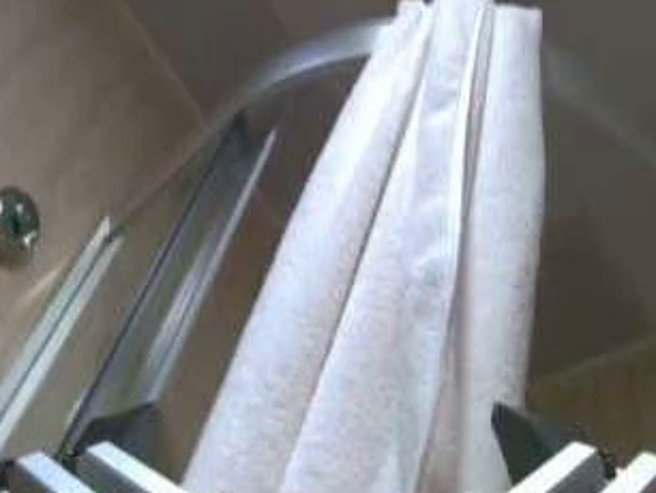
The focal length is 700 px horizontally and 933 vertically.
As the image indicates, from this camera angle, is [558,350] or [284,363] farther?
[558,350]

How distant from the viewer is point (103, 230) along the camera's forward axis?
3.903 feet

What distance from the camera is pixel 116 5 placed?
1.404 metres

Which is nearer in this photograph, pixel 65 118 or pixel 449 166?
pixel 449 166

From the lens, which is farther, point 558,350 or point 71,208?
point 558,350

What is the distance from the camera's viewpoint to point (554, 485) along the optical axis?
0.141 metres

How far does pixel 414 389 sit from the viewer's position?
1.472ft

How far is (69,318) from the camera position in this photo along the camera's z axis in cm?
109.9

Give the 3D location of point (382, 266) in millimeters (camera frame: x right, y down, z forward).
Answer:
(41, 11, 529)

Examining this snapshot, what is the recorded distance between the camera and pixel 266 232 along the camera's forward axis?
5.067ft

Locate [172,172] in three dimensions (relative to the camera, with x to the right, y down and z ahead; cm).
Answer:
(-24.4, -8.8, 109.1)

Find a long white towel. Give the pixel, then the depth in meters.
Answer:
(406, 269), 0.520 meters

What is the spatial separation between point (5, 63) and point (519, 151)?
36.59 inches

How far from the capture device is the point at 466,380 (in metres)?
0.465

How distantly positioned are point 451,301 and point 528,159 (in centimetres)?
20.9

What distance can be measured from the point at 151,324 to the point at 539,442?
0.612 m

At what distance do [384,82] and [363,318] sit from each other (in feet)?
0.878

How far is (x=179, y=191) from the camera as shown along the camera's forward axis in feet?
3.548
